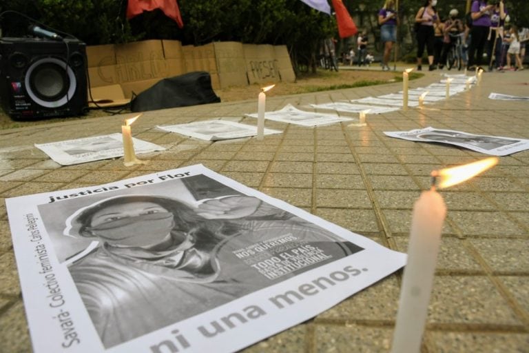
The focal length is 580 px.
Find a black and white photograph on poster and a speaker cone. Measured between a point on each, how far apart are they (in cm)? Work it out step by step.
Black and white photograph on poster: at (93, 148), depth ≈ 117.2 cm
Speaker cone: at (50, 82), depth ≈ 189.2 cm
Offset in the image plane ≈ 43.3 cm
Depth offset = 189.2 - 117.2 = 72.0 cm
Total distance = sqrt(offset in the image plane^2 + depth offset^2) = sqrt(43.3^2 + 72.0^2) = 84.0 cm
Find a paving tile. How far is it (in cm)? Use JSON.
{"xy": [448, 254], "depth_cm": 68.3}
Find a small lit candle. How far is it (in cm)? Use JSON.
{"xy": [262, 112], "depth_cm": 119.0}
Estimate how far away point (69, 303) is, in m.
0.60
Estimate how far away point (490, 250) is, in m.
0.69
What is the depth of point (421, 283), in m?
0.48
